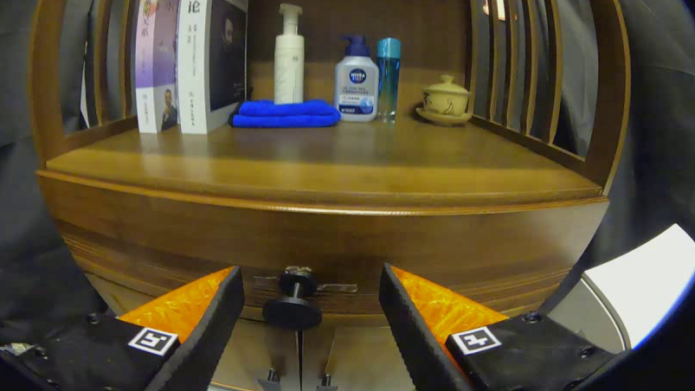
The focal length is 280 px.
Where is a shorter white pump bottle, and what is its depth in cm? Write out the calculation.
Pixel: (357, 82)
Endpoints: (335, 77), (378, 79)
Size in pixels = sqrt((378 - 335)^2 + (79 - 77)^2) = 43 px
Physical size ≈ 5.9 cm
Depth = focal length * physical size / size in pixels = 280 * 5.9 / 43 = 38.4 cm
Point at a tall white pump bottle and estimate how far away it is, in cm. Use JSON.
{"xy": [289, 58], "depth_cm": 38.1}
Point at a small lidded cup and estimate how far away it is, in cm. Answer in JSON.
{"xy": [445, 99], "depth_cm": 36.8}
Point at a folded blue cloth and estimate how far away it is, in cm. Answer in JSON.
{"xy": [285, 113], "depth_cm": 33.4}
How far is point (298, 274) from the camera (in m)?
0.154
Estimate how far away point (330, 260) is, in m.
0.158
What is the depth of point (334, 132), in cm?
30.9
